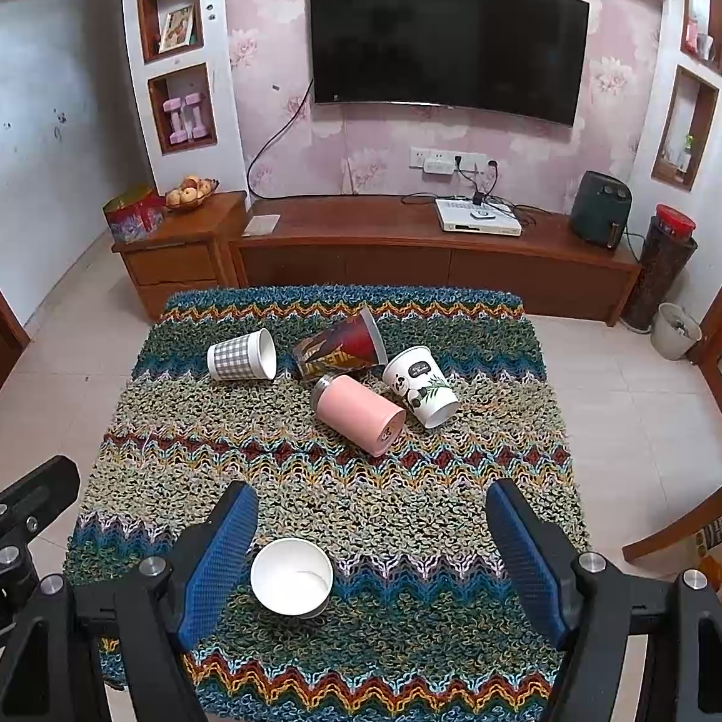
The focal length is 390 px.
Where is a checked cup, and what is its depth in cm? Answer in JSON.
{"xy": [241, 354], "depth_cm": 49.2}
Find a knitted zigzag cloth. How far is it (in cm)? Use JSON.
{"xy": [398, 506], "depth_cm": 41.9}
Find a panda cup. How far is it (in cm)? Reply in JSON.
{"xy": [421, 386], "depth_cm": 45.6}
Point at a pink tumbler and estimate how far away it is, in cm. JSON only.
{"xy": [359, 412], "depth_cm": 43.3}
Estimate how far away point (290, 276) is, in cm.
149.1
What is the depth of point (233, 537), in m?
0.095
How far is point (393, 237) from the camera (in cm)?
134.8
